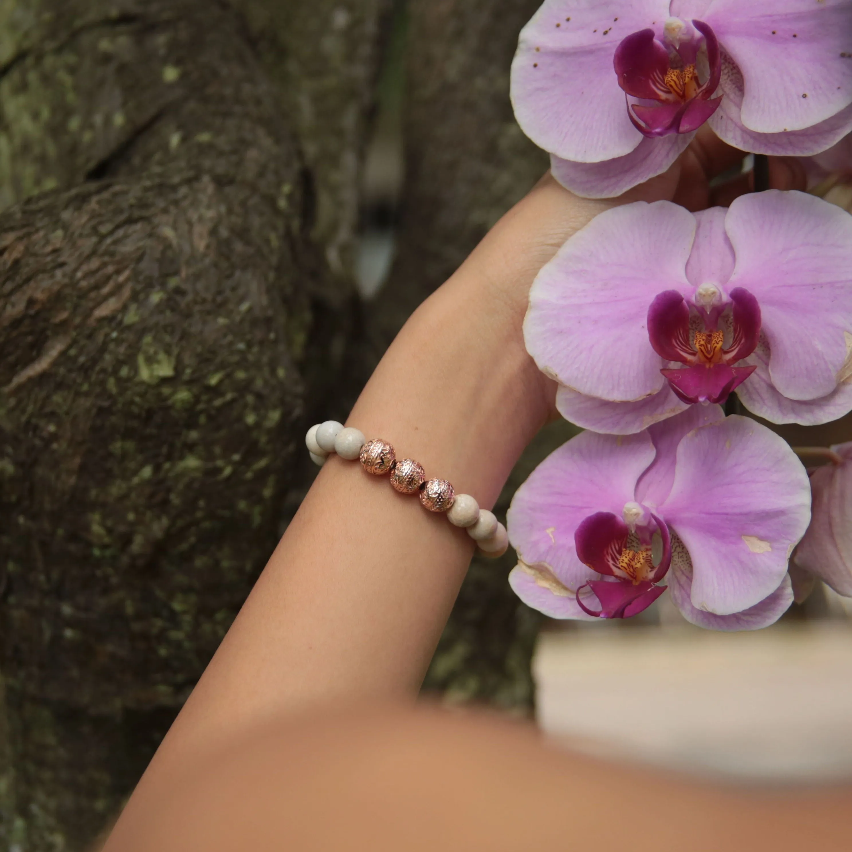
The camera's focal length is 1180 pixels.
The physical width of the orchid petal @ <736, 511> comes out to 2.1 inches.
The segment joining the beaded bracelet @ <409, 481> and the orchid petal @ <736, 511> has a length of 3.5 inches.
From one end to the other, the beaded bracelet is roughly 2.5 inches.
